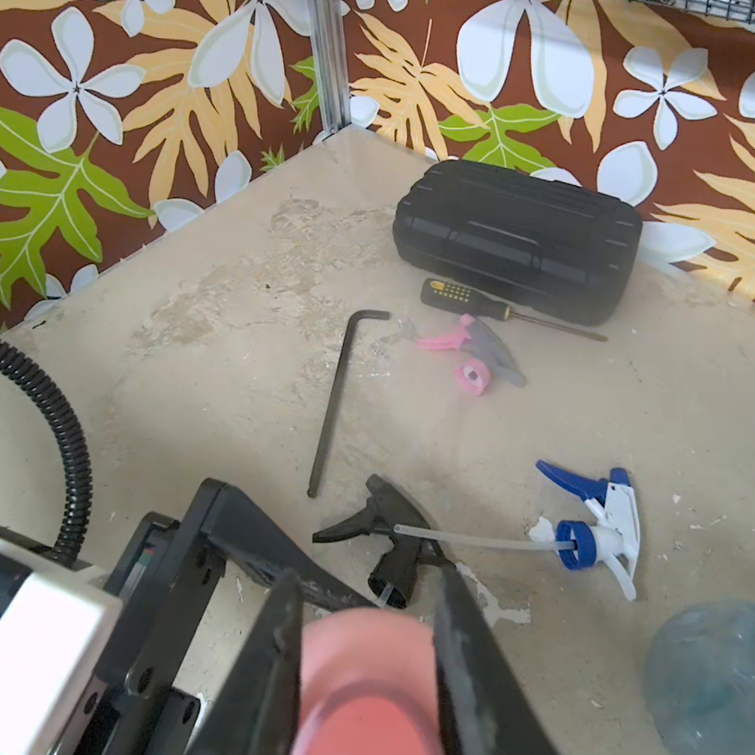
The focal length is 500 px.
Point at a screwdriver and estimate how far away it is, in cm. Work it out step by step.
Position in the image: (465, 296)
Endpoints: (422, 290), (599, 334)
Span in pixels = √((599 - 422)² + (334 - 290)²) = 182 px
Actual span ≈ 18.5 cm
Depth = focal length × actual span / span in pixels = 500 × 18.5 / 182 = 50.8 cm
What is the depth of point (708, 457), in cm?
42.5
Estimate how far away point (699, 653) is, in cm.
27.2
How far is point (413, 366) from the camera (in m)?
0.508
